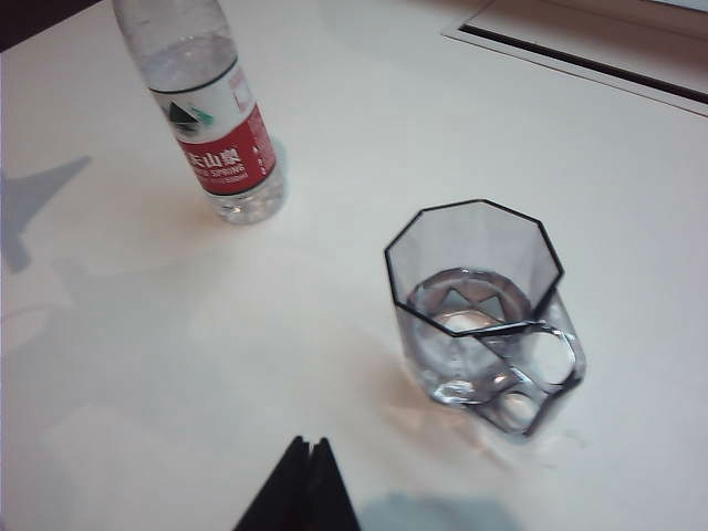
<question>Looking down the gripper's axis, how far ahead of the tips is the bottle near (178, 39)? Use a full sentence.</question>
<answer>Moving straight along its axis, the tool tip reaches the level of the bottle near (178, 39) after 9.4in.</answer>
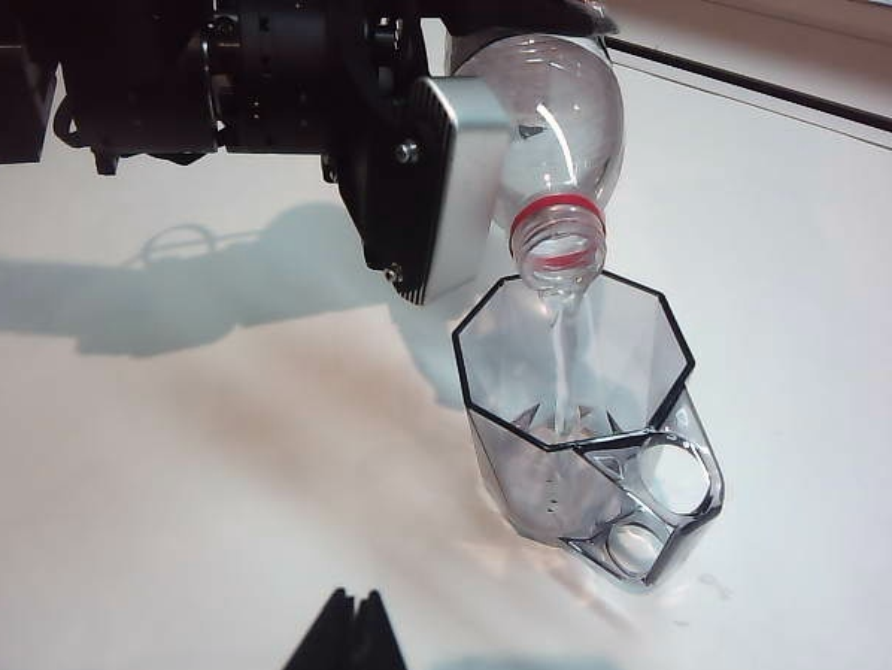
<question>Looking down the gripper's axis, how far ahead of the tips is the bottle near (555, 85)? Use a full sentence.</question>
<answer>Moving straight along its axis, the tool tip reaches the level of the bottle near (555, 85) after 6.6in.</answer>
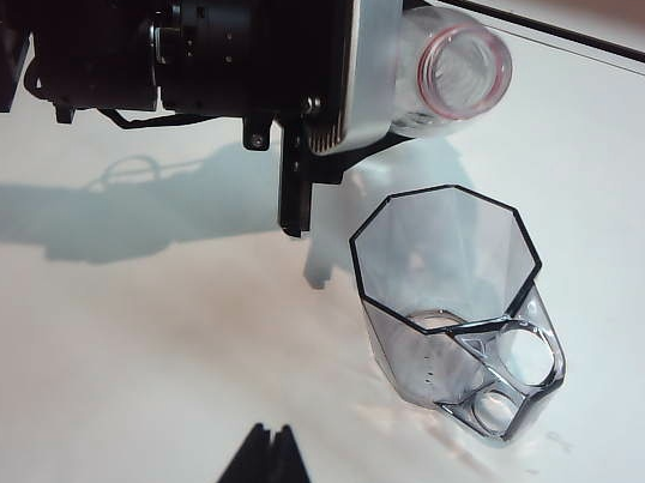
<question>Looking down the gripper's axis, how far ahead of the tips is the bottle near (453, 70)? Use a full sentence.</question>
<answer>Moving straight along its axis, the tool tip reaches the level of the bottle near (453, 70) after 5.5in.</answer>
